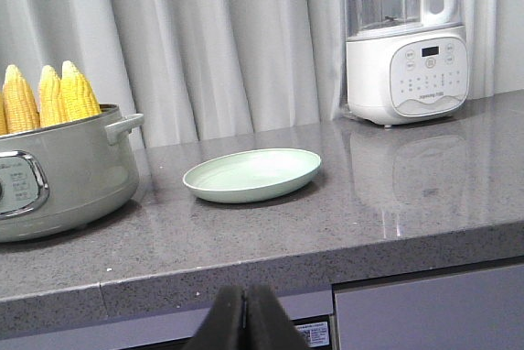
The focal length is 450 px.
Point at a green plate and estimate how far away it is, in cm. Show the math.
Position in the image: (257, 174)
Edge pixels: (184, 183), (318, 168)
Apparent size = √((318 - 184)² + (183 - 168)²) = 135 px
Actual size ≈ 19.7 cm
Depth = focal length · actual size / apparent size = 450 · 19.7 / 135 = 65.7 cm
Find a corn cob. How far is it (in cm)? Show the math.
Position in the image: (80, 100)
Edge pixels: (61, 93), (89, 85)
Apparent size = √((89 - 61)² + (93 - 85)²) = 29 px
Actual size ≈ 4.1 cm
Depth = focal length · actual size / apparent size = 450 · 4.1 / 29 = 63.6 cm
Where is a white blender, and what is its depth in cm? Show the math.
Position in the image: (407, 68)
Edge pixels: (347, 63), (467, 63)
Apparent size = 467 - 347 = 120 px
Actual size ≈ 22.8 cm
Depth = focal length · actual size / apparent size = 450 · 22.8 / 120 = 85.5 cm
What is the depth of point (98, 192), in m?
0.569
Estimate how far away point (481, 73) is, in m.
1.036
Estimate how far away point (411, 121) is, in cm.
87.1
